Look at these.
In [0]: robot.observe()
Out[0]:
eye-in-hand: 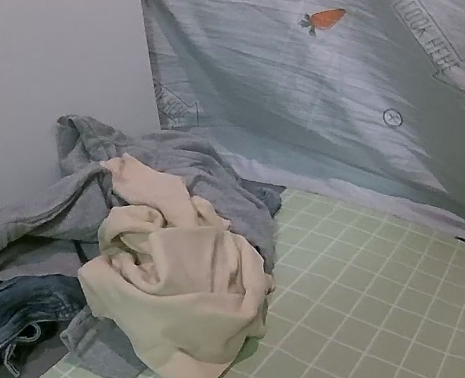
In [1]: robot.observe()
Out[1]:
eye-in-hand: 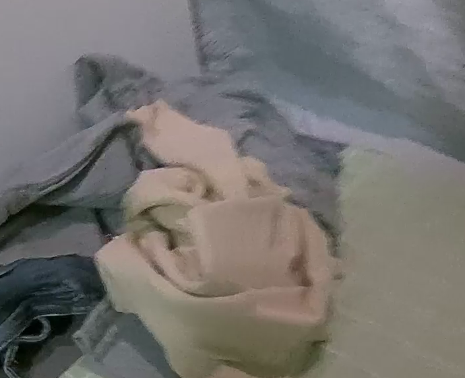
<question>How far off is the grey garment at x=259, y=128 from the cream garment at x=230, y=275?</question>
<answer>23.0 centimeters.</answer>
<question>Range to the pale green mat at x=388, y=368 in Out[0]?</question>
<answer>43.3 centimeters.</answer>
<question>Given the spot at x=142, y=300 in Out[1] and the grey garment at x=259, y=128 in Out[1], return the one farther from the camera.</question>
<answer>The grey garment at x=259, y=128 in Out[1].</answer>
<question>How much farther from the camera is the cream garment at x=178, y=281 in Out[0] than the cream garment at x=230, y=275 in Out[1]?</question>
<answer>9.9 centimeters.</answer>
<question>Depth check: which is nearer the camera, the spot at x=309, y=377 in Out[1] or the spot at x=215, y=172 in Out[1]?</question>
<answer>The spot at x=309, y=377 in Out[1].</answer>
